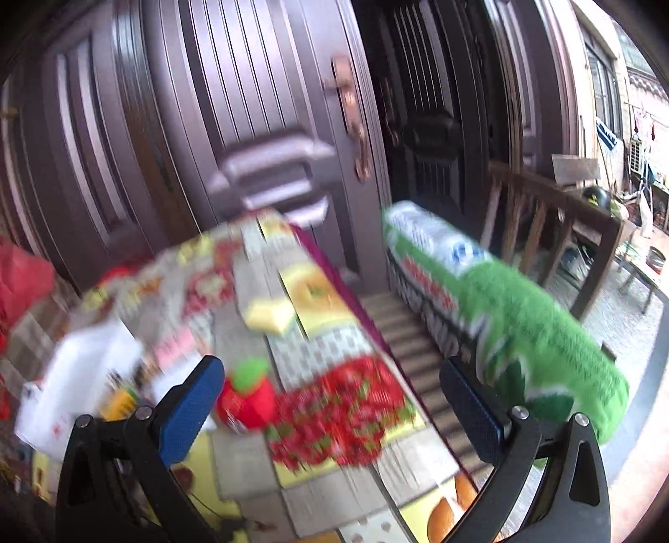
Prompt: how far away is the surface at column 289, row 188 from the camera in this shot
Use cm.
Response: Looking through the camera, the surface at column 289, row 188 is about 94.8 cm away.

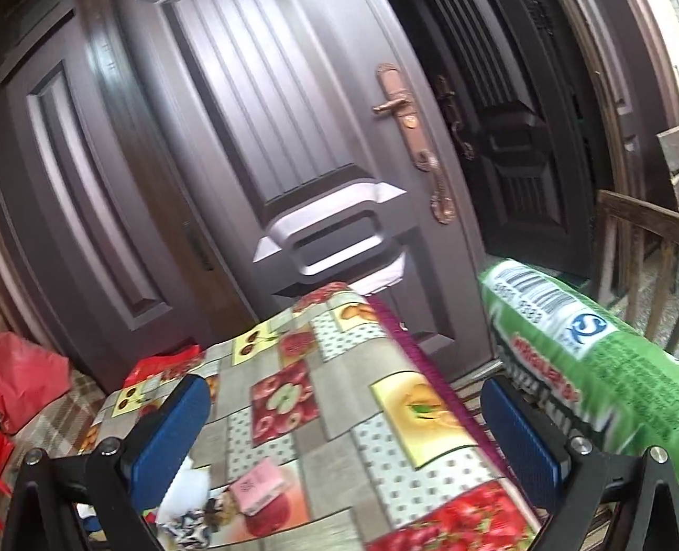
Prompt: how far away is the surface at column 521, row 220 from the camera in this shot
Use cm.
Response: Looking through the camera, the surface at column 521, row 220 is about 165.7 cm away.

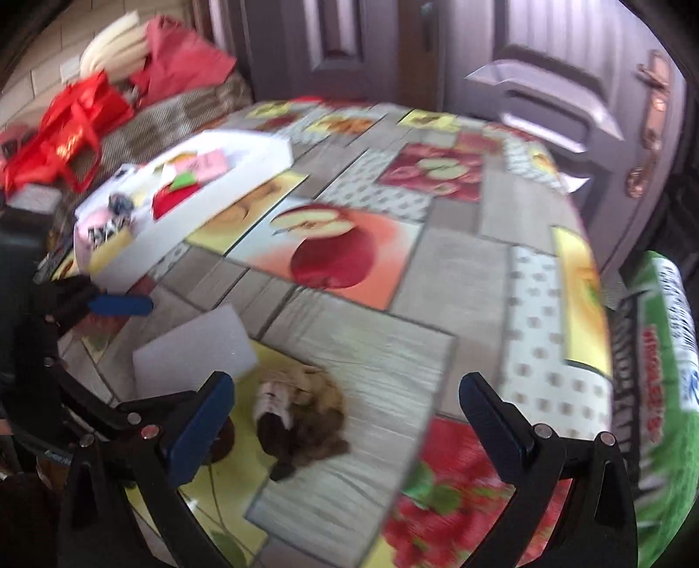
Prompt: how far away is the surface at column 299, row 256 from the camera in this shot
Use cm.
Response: Looking through the camera, the surface at column 299, row 256 is about 22.4 cm away.

